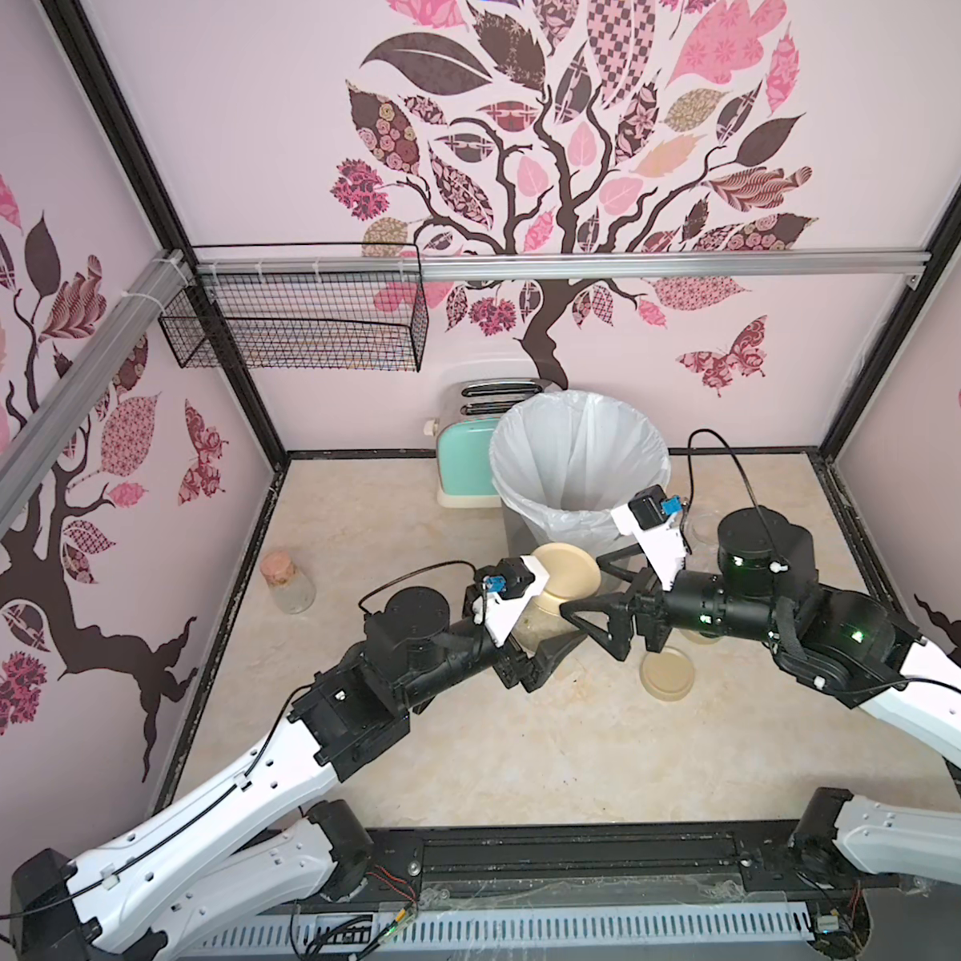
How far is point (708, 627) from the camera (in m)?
0.53
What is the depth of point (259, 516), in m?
1.20
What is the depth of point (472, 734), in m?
0.87
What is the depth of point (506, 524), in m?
0.94
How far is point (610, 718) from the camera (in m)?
0.88
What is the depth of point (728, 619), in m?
0.52
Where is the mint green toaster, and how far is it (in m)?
(464, 438), 1.025 m
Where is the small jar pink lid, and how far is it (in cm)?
(290, 585), 93.8 cm
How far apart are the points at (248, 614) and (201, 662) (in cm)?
11.2
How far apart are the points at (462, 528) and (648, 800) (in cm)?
56.1
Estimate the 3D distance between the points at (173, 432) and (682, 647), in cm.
85.8
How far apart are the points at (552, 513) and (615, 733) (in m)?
0.36
